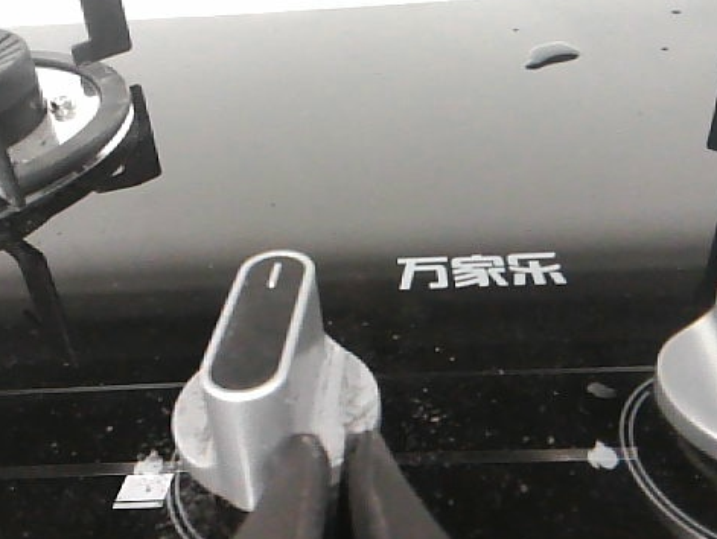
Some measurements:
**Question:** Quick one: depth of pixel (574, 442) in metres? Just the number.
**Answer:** 0.167

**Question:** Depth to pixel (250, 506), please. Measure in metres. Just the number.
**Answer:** 0.140

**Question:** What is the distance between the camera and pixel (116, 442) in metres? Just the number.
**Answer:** 0.174

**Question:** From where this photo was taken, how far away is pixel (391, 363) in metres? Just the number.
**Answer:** 0.191

